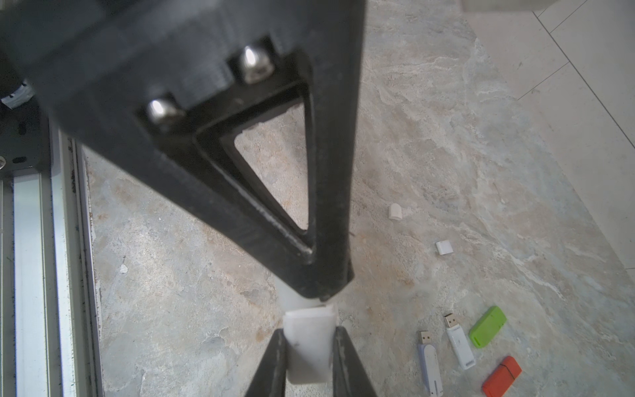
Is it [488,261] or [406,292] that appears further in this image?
[488,261]

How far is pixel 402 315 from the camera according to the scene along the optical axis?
265 millimetres

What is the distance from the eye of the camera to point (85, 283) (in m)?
0.216

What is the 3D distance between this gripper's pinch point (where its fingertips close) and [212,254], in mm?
184

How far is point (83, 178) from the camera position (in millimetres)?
244

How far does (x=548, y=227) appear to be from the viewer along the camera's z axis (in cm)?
35.2

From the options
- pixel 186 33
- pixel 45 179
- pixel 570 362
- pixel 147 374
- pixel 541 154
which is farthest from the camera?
pixel 541 154

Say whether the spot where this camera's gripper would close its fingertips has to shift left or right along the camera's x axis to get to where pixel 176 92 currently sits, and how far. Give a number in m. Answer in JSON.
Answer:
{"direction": "left", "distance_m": 0.026}

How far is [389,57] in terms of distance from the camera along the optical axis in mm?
412

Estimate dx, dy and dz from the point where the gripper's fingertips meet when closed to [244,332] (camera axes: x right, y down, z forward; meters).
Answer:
(-0.066, 0.066, 0.132)

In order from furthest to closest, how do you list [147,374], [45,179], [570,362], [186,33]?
[570,362] > [45,179] > [147,374] > [186,33]

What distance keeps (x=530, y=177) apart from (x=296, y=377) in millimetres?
492

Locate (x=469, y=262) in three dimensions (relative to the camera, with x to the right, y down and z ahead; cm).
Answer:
(22.0, 6.7, 30.5)

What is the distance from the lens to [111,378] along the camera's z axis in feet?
0.646

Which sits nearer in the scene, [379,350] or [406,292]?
[379,350]

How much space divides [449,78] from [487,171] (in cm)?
18.0

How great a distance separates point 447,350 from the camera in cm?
26.3

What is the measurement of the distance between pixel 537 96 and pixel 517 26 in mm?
127

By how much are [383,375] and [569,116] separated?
506mm

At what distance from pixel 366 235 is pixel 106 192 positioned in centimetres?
30.4

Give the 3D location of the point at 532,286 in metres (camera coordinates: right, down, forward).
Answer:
(0.317, 0.100, 0.313)

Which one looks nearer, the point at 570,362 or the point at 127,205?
the point at 127,205

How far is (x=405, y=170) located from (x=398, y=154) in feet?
0.087

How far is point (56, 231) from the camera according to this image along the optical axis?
0.223 meters

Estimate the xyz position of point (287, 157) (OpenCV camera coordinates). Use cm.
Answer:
(-2.9, -6.6, 30.4)

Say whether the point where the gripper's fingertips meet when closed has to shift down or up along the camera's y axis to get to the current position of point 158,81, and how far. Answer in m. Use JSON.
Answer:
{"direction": "up", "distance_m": 0.073}

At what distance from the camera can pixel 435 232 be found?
31.0cm
